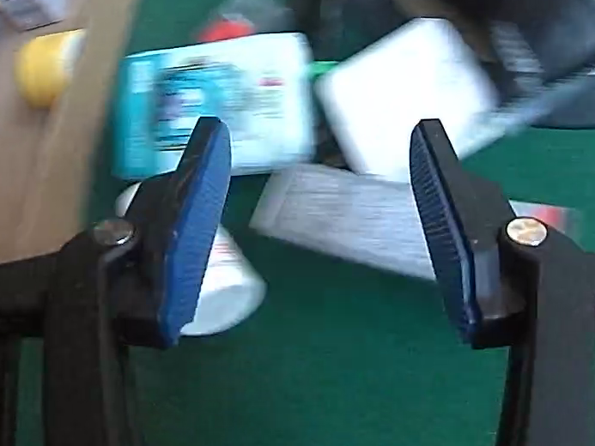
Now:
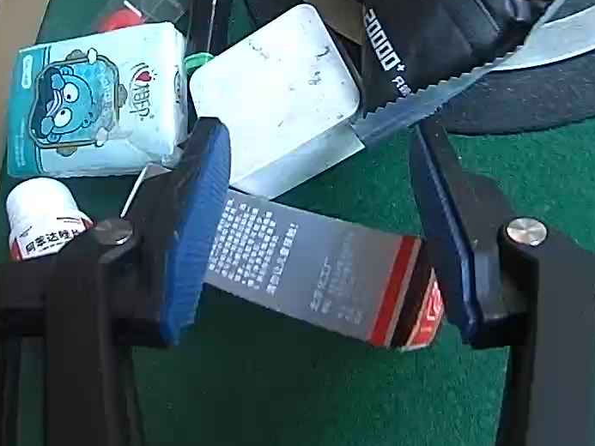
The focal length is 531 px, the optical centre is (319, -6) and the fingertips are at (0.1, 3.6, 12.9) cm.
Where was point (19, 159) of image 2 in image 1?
[133, 160]
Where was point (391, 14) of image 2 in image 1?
[527, 24]
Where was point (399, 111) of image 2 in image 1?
[524, 108]
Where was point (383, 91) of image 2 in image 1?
[513, 91]
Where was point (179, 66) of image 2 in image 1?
[302, 73]
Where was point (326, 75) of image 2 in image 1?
[462, 77]
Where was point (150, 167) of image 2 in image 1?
[283, 166]
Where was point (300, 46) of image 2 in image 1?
[434, 53]
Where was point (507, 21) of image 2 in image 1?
out of view
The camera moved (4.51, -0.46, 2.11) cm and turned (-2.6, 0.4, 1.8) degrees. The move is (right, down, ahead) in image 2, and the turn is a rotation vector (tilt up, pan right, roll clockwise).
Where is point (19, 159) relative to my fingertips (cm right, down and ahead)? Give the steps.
Match in image 1: (133, 160)
Lens distortion: too large to triangulate
Estimated depth: about 17.7 cm
Right of the camera: about -11.8 cm
Down from the camera: about 6.5 cm
Offset = (right, down, depth) - fingertips = (-11.8, 6.5, 17.7) - (0.1, 3.6, 12.9) = (-11.9, 2.9, 4.8) cm
Between the fingers? no
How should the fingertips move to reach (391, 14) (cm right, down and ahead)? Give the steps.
Match in image 1: (527, 24)
Lens distortion: too large to triangulate
Estimated depth: about 13.9 cm
Right of the camera = (x - centre x) * depth / focal length = (391 - 319) * 13.9 / 531 = 1.9 cm
Down from the camera = (y - centre y) * depth / focal length = (14 - (-6)) * 13.9 / 531 = 0.5 cm
Offset = (right, down, depth) - fingertips = (1.9, 0.5, 13.9) - (0.1, 3.6, 12.9) = (1.8, -3.1, 1.0) cm
Between the fingers? no
